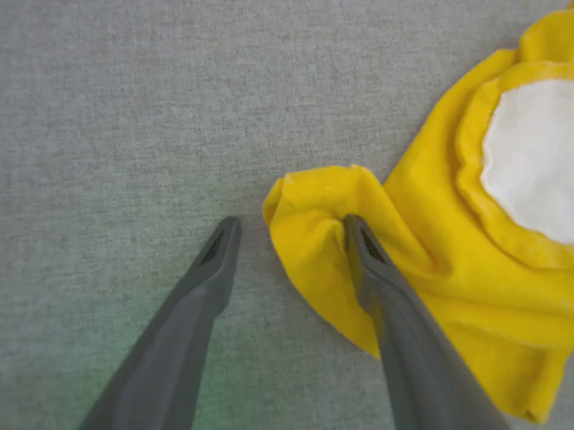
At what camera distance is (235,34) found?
111 millimetres

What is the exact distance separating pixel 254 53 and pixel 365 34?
0.166 ft

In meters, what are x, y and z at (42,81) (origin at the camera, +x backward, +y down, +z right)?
(-0.101, -0.049, -0.090)

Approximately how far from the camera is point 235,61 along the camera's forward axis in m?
0.110

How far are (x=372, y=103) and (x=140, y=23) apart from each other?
96 mm

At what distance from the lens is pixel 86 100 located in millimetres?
102

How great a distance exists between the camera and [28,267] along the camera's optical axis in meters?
0.096

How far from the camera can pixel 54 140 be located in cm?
10.0

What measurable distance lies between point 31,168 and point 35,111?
0.82 inches

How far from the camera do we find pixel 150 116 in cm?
10.5

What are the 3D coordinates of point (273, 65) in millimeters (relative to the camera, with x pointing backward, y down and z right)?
(-112, -59, -6)

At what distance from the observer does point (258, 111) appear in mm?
109

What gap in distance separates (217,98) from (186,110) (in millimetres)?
12

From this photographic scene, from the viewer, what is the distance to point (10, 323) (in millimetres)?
93

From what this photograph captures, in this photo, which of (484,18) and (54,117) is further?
(484,18)

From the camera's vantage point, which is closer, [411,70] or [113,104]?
[113,104]
